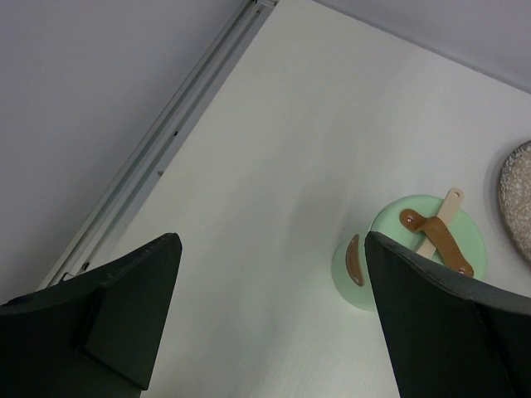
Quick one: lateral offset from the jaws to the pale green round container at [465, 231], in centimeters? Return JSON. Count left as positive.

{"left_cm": -18.3}

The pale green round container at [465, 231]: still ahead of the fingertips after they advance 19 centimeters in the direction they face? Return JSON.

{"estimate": false}

